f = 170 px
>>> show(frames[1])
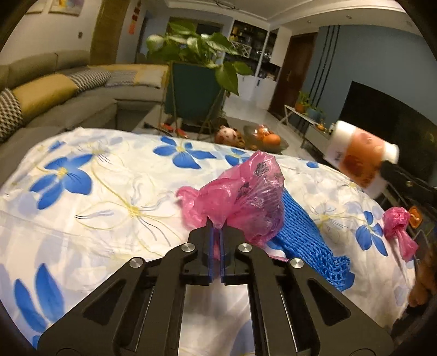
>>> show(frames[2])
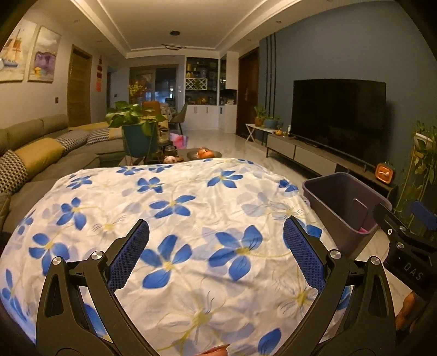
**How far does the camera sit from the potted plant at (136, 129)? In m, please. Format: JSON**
{"estimate_m": 0.654}

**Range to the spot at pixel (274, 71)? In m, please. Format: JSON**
{"estimate_m": 2.584}

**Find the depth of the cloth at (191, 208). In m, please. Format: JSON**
{"estimate_m": 0.323}

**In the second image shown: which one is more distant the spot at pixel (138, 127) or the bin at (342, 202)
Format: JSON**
{"estimate": "spot at pixel (138, 127)"}

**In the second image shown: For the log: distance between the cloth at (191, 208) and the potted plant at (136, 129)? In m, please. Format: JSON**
{"estimate_m": 0.522}

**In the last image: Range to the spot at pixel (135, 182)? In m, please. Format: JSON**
{"estimate_m": 0.427}

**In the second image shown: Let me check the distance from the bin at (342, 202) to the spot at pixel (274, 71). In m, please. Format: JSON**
{"estimate_m": 3.037}

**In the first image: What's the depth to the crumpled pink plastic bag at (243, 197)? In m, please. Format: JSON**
{"estimate_m": 0.122}

